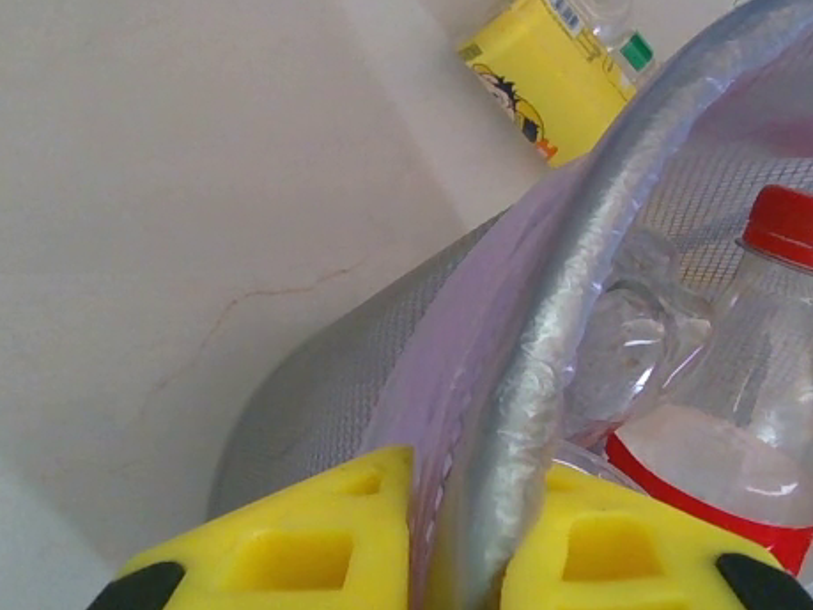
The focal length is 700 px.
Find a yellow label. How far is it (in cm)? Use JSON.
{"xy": [537, 57], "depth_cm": 36.7}
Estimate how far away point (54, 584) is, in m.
0.27
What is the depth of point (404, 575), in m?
0.07
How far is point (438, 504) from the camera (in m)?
0.07
